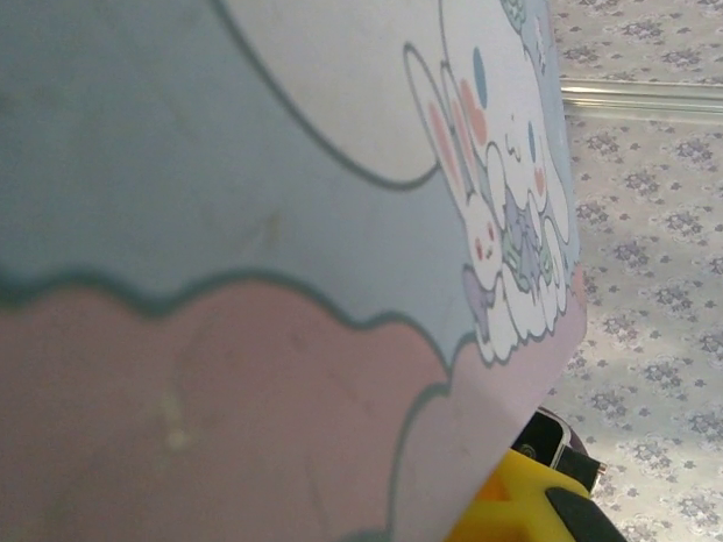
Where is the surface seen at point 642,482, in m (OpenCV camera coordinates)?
(0.400, 0.301, 0.641)

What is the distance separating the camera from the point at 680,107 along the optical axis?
68.3cm

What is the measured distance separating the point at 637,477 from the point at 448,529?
29.44 inches

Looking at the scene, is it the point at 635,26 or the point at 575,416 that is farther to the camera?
the point at 575,416

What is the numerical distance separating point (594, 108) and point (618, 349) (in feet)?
1.261

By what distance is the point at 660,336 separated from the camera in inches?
26.11

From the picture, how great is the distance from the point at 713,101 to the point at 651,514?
0.605m

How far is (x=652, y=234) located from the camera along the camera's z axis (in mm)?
686

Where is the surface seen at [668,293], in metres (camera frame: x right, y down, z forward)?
(0.456, 0.034, 0.668)

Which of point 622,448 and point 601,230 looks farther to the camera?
point 601,230

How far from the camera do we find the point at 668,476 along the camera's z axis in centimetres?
63.2

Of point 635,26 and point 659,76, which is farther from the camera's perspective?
point 659,76

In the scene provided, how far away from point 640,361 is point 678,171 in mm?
296

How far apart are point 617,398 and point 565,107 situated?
18.30 inches

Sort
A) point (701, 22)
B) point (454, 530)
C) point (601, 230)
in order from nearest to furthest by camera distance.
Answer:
point (454, 530), point (701, 22), point (601, 230)

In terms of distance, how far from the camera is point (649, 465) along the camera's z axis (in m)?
0.642

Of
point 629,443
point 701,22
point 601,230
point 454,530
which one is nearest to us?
point 454,530

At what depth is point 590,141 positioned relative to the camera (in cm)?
73.3

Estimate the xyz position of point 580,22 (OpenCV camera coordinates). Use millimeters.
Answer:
(288, -328, 592)

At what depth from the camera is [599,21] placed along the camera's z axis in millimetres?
586

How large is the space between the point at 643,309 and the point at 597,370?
0.113 metres

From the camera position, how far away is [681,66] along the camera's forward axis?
24.89 inches

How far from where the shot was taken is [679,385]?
0.646 metres
